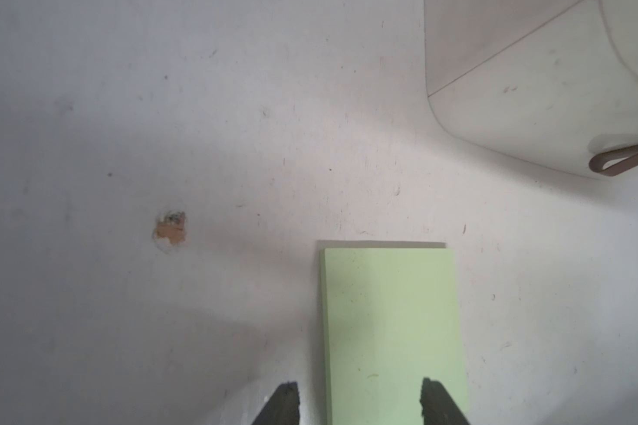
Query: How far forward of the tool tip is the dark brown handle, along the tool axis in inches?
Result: 4.4 in
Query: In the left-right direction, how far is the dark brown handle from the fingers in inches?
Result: right: 6.7 in
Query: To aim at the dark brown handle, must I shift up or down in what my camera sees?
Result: up
